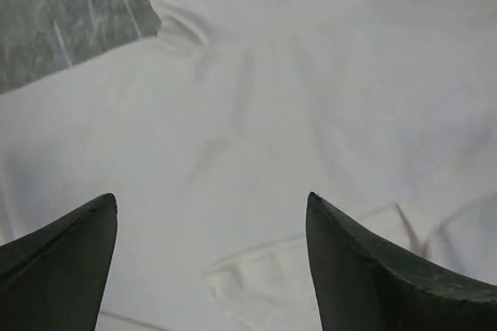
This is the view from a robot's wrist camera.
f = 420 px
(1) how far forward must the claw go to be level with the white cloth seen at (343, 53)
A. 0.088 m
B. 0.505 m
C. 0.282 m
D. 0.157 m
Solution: D
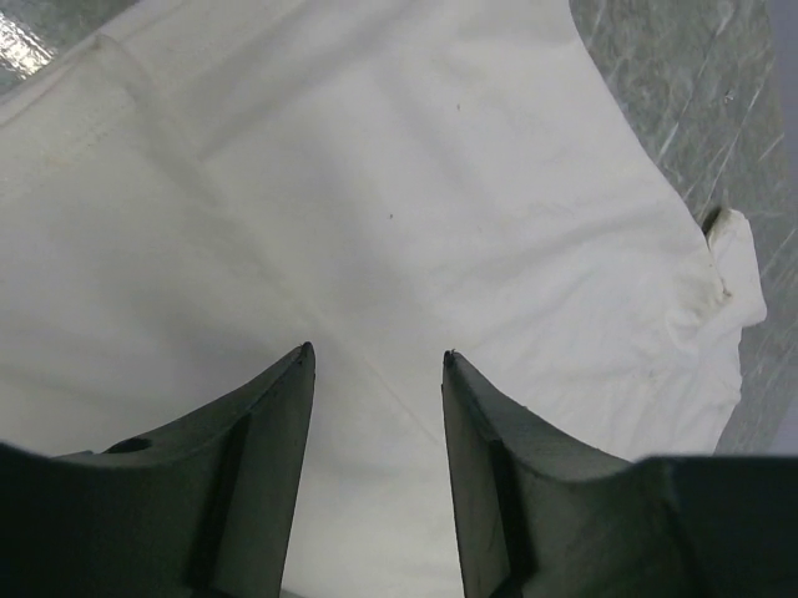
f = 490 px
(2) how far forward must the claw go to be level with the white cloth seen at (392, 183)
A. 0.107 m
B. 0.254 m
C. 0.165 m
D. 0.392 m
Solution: A
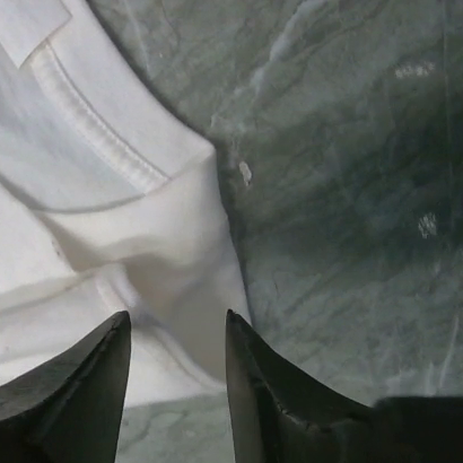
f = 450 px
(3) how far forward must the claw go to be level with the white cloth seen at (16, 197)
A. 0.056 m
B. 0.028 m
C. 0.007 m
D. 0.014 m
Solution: A
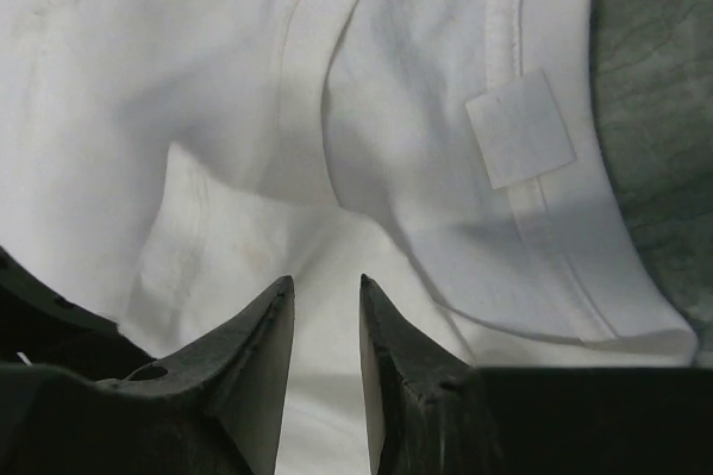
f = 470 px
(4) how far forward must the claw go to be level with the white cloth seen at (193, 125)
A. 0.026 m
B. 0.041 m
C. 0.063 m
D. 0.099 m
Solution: D
